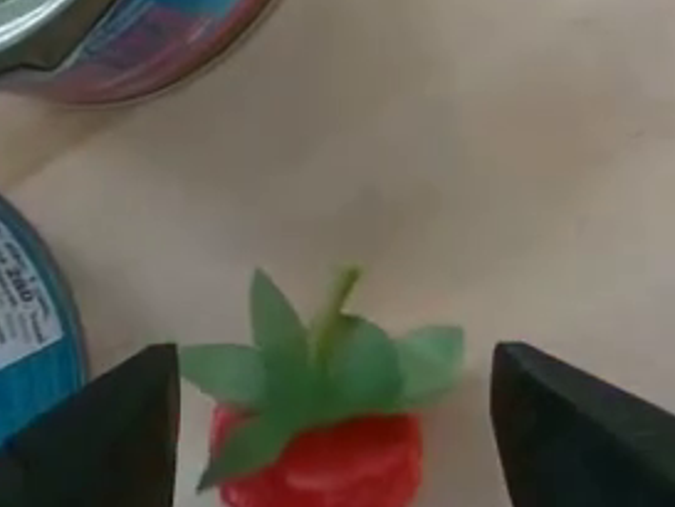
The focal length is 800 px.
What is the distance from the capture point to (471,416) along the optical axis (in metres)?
0.131

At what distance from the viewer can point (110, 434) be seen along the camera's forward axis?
75 mm

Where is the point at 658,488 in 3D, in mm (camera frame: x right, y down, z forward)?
(27, 20, 72)

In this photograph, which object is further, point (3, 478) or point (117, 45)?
point (117, 45)

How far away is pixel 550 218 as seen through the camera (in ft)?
0.405

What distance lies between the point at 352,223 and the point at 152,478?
0.185ft

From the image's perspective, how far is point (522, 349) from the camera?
0.352ft

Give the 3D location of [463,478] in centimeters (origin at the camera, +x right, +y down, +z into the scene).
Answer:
(2.0, 3.6, 13.3)

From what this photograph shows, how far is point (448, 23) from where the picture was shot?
122mm

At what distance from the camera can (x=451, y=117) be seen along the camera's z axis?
0.406ft

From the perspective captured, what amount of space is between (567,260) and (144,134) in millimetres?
72

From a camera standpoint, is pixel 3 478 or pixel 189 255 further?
pixel 189 255

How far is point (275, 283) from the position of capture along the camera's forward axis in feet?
0.441

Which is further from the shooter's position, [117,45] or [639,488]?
[117,45]

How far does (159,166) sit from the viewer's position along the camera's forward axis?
135 millimetres

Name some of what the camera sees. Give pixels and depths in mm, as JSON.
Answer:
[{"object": "small red strawberry", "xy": [317, 473], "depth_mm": 123}]

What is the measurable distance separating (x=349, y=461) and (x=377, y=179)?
0.044 meters

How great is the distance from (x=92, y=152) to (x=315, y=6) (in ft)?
0.152
